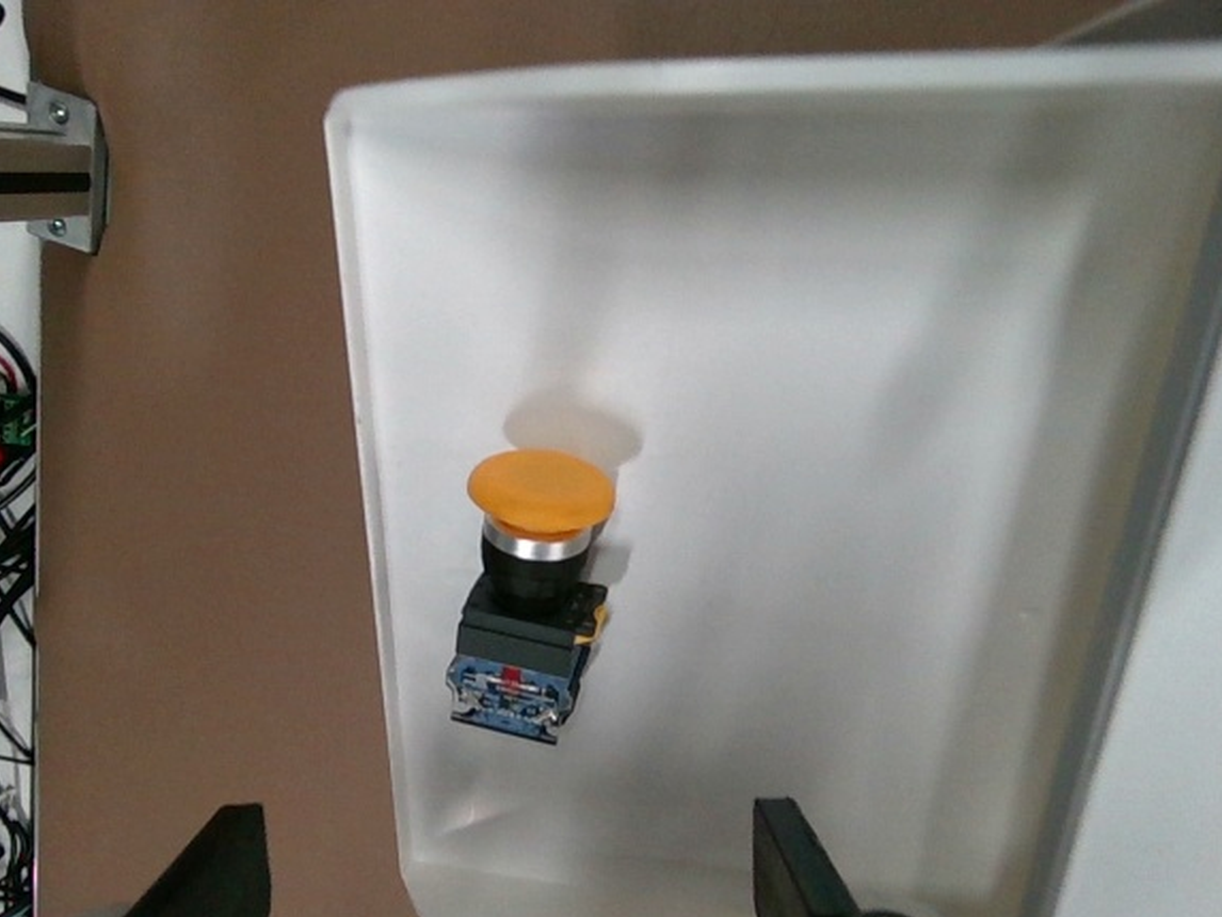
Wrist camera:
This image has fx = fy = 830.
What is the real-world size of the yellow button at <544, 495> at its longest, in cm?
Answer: I make the yellow button at <544, 495> about 3.9 centimetres.
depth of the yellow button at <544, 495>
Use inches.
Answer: About 8.7 inches from the camera.
